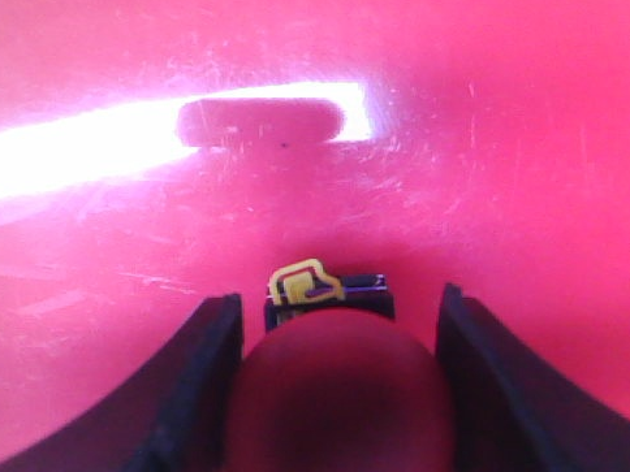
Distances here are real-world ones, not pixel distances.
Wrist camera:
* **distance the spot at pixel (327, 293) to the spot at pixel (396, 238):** 1.4 inches.
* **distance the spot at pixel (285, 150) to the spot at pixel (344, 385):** 3.1 inches.
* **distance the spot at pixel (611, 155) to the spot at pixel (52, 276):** 5.9 inches.
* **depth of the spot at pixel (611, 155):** 6.7 inches.
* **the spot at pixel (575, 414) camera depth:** 3.1 inches.
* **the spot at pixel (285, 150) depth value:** 6.5 inches.
